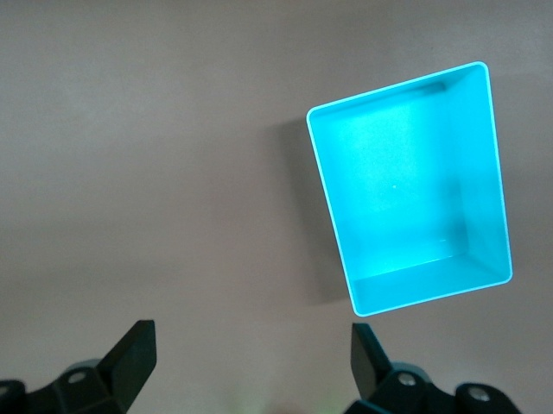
Camera distance of the turquoise plastic bin at (x=492, y=172)?
[A] 121 centimetres
[B] 46 centimetres
[C] 29 centimetres
[D] 75 centimetres
Answer:
B
The spot at pixel (x=332, y=273) vs the spot at pixel (x=265, y=18): how much deeper into the scene is the first?
[A] 10 centimetres
[B] 20 centimetres
[C] 41 centimetres
[D] 86 centimetres
Answer:
A
For my depth test, please say which of the spot at pixel (x=241, y=351) and the spot at pixel (x=302, y=34) is the farther object.
[A] the spot at pixel (x=241, y=351)
[B] the spot at pixel (x=302, y=34)
Answer:
A
Distance between the turquoise plastic bin at (x=492, y=172) and the spot at pixel (x=405, y=243) please
[A] 12 centimetres
[B] 7 centimetres
[C] 18 centimetres
Answer:
C
